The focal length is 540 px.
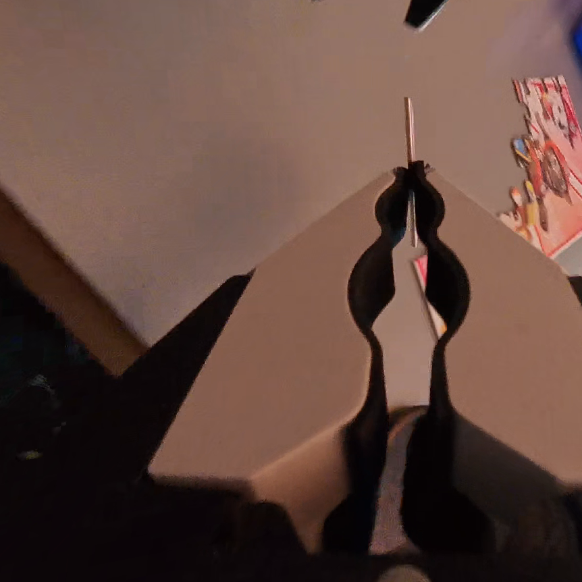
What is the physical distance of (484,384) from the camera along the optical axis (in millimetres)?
73

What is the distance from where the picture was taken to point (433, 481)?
0.202 metres

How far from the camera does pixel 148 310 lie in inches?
6.01

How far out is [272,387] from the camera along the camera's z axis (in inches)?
3.10

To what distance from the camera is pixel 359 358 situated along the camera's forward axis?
0.264ft

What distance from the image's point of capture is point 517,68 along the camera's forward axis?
1.069ft

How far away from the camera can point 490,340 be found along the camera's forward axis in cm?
7.8

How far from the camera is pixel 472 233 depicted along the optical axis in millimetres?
100

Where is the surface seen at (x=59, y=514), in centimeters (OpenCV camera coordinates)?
(-2.4, 2.3, 7.0)

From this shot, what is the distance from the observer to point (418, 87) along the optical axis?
246 mm
